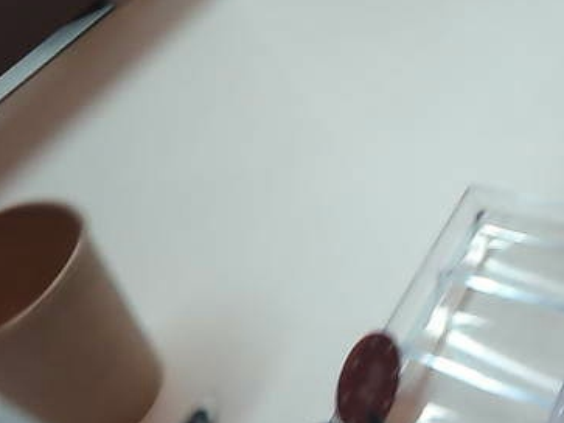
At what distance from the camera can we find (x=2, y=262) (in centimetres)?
32.1

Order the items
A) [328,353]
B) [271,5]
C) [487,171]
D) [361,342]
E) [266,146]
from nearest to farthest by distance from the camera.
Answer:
[361,342], [328,353], [487,171], [266,146], [271,5]

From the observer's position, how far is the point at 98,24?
2.153 feet

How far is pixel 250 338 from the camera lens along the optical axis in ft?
1.119

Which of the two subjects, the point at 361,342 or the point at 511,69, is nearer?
the point at 361,342

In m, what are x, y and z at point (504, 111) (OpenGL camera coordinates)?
(0.124, 0.056, -0.381)

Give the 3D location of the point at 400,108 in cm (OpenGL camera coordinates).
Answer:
(7.1, 6.2, -41.7)

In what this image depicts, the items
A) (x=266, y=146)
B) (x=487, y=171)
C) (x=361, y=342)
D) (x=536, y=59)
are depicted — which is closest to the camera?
(x=361, y=342)

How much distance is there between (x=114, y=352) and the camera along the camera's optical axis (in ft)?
1.011

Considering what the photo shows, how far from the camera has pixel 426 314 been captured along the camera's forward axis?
0.312m

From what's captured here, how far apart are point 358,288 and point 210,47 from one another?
287 mm

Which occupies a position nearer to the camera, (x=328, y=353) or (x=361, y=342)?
(x=361, y=342)

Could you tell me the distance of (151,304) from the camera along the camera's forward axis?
0.382 m

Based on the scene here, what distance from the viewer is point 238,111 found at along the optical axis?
18.78 inches

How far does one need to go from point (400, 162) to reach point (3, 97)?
38.1 centimetres

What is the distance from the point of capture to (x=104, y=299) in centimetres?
30.0

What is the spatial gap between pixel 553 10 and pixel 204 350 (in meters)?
0.295

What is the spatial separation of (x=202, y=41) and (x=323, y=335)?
318 mm

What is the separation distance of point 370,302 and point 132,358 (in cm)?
10.7

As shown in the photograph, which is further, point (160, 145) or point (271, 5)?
point (271, 5)

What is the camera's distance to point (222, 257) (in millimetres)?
385

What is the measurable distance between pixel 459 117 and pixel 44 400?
0.250 metres

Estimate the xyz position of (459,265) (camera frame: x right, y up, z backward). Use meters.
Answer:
(0.082, -0.025, -0.323)
